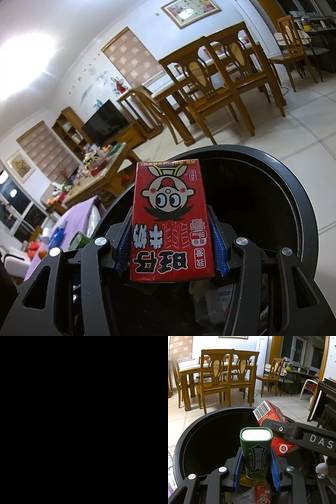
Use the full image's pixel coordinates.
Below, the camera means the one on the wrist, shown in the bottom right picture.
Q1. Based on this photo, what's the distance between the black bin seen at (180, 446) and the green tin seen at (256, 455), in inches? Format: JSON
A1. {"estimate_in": 5.4}

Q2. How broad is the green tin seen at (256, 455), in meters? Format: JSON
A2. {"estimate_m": 0.029}

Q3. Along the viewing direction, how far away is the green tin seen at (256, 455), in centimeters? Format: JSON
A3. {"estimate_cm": 10.4}

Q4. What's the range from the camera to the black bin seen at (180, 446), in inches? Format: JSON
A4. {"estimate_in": 5.5}

